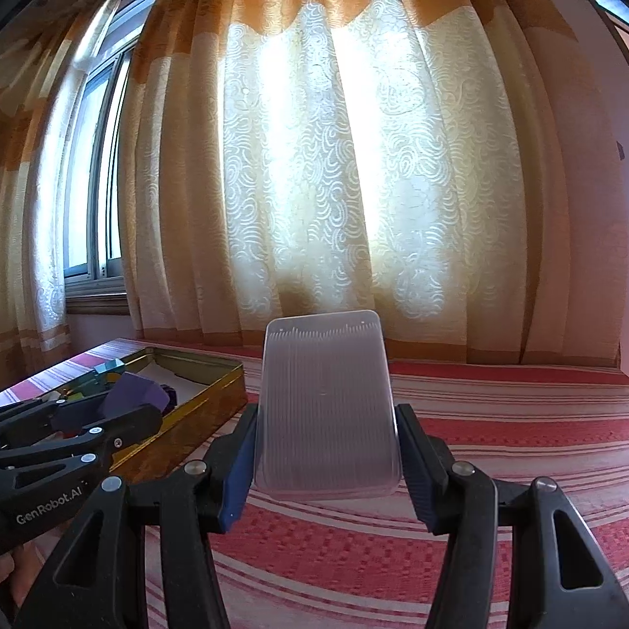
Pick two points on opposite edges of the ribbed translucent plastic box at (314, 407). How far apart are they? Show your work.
Real size ≈ 5.0 cm
Edge pixels: (258, 413), (392, 401)
Apparent size = sqrt((392 - 258)^2 + (413 - 401)^2) = 135 px
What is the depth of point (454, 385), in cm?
39.0
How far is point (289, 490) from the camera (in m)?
0.09
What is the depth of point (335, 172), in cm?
40.2
